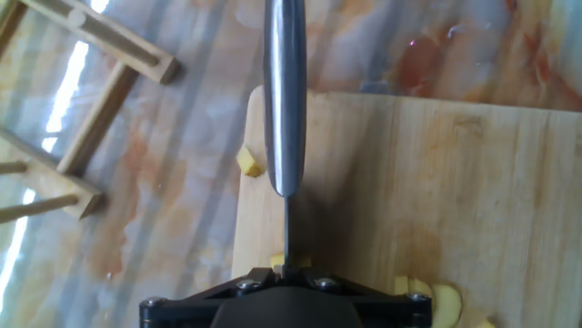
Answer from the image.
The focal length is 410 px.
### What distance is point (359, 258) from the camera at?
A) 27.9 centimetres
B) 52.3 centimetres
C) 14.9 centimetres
A)

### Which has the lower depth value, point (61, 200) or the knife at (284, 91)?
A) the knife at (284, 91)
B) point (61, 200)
A)

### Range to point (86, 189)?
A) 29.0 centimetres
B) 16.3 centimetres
A)

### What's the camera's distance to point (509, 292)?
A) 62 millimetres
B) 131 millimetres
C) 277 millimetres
C)

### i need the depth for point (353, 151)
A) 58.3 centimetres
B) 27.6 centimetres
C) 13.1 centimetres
B)

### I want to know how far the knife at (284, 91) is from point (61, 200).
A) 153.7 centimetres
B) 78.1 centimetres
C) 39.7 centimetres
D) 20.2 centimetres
D)

